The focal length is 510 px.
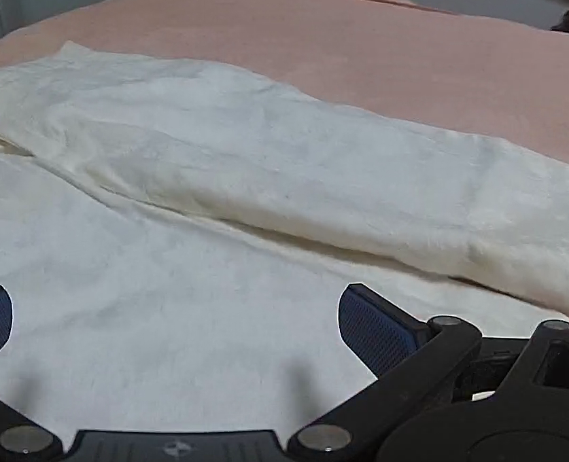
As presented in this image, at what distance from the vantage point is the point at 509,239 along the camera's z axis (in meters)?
0.24

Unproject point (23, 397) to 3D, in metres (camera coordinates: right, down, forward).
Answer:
(-0.103, 0.072, 0.181)

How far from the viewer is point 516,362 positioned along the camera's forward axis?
8.1 cm

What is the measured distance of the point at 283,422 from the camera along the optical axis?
184 millimetres

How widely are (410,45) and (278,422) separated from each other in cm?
45.5

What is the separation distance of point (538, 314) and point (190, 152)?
0.710 feet

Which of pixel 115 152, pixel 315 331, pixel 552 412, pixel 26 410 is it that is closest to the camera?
pixel 552 412

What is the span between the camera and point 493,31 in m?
0.57

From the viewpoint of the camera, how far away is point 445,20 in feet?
1.95

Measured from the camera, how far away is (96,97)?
34.9 cm

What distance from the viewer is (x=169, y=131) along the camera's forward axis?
12.82 inches

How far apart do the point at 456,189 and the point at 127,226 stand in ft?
0.64

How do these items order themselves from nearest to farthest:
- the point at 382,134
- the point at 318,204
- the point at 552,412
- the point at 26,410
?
the point at 552,412 → the point at 26,410 → the point at 318,204 → the point at 382,134

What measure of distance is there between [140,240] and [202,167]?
0.06 meters

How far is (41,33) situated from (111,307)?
482 millimetres

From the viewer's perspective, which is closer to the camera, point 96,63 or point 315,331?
point 315,331

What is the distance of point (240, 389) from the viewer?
0.20 m

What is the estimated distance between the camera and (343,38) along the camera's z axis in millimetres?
531

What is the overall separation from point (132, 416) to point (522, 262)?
0.18 m

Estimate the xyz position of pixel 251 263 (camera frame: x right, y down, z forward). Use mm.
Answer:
(-16, 16, 252)

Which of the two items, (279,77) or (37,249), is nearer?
(37,249)

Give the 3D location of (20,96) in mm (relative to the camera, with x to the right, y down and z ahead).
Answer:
(-212, -107, 359)

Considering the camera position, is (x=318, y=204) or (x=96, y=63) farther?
(x=96, y=63)
